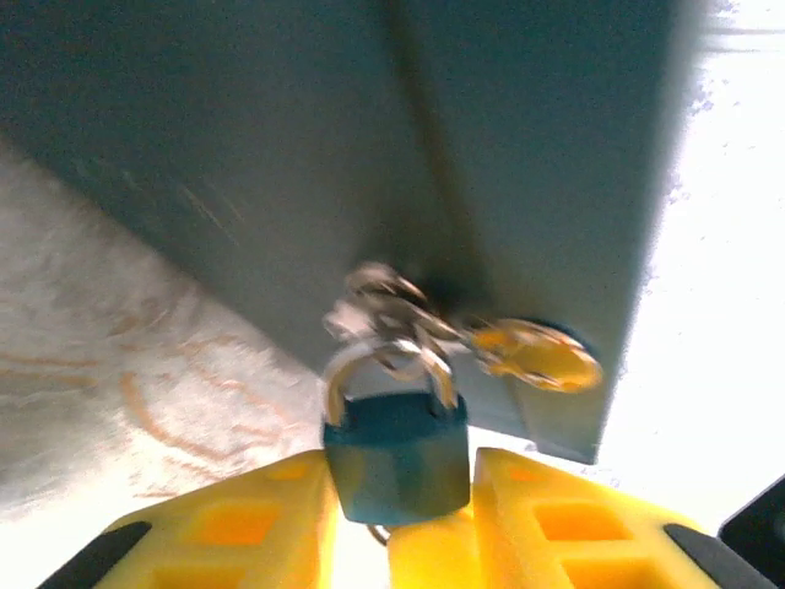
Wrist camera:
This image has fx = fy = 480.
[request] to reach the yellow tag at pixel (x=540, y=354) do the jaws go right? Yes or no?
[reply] yes
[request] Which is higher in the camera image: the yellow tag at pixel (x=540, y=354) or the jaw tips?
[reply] the yellow tag at pixel (x=540, y=354)
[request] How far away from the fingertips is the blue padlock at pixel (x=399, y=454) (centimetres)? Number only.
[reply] 1.5
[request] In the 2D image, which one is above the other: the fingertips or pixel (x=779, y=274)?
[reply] pixel (x=779, y=274)
